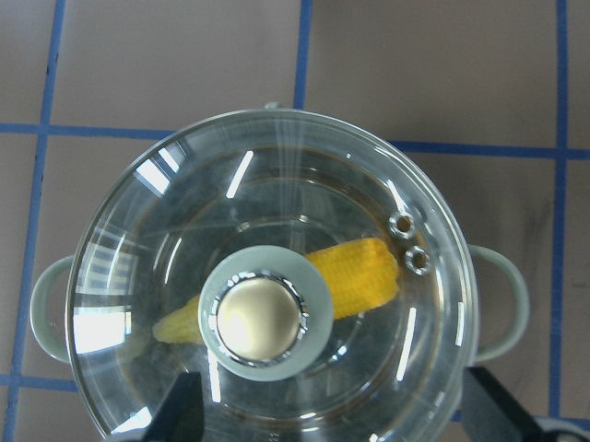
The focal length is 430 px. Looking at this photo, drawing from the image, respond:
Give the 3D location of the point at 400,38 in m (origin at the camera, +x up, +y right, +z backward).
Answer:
(0.166, 0.092, -0.392)

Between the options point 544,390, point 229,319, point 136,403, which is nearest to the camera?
point 229,319

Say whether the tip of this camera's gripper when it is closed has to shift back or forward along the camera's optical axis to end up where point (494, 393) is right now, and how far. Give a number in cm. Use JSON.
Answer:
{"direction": "back", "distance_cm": 3.4}

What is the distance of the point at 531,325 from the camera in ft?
1.202

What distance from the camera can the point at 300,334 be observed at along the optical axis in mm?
199

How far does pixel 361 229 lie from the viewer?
31.9cm

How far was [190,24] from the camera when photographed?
1.325ft

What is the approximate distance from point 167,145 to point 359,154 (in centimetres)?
12.1

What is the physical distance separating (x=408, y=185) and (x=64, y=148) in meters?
0.322

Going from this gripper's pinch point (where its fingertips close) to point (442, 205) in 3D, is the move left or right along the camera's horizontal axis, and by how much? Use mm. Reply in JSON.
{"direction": "right", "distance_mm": 73}

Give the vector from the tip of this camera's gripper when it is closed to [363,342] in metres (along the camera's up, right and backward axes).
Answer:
(-0.028, 0.034, -0.144)

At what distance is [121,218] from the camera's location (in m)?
0.266

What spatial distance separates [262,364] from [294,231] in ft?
0.482

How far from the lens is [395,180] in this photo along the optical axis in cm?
26.7

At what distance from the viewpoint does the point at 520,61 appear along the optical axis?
1.264ft

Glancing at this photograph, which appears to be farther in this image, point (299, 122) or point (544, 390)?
point (544, 390)

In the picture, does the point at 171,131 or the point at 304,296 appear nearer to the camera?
the point at 304,296

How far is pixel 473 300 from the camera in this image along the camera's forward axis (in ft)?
0.817

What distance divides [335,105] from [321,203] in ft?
0.376

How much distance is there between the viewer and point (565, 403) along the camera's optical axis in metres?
0.359

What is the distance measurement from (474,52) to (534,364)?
0.280 meters

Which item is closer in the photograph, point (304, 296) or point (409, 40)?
point (304, 296)

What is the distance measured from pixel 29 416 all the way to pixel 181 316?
0.215m

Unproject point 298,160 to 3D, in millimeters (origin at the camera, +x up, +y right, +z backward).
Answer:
(40, -2, -294)

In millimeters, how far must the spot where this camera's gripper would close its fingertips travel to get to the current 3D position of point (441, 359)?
127

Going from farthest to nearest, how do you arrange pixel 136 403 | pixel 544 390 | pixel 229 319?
pixel 544 390 > pixel 136 403 > pixel 229 319

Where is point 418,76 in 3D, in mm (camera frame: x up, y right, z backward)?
(129, 107, -389)
